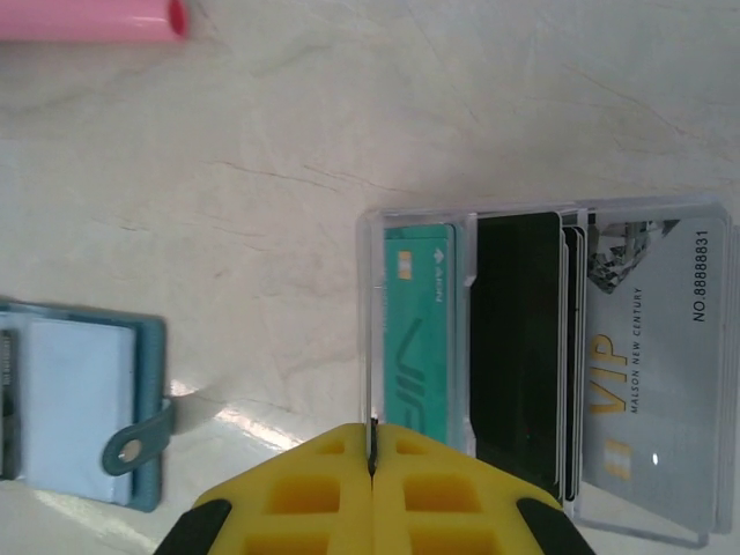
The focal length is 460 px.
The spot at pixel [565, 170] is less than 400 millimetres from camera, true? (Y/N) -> Y
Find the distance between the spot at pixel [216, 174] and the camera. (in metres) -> 0.224
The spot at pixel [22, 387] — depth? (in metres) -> 0.247
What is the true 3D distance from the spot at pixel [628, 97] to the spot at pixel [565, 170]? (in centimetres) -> 3.7
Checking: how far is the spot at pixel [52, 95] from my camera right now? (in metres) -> 0.243
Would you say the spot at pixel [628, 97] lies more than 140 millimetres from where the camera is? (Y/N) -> Y
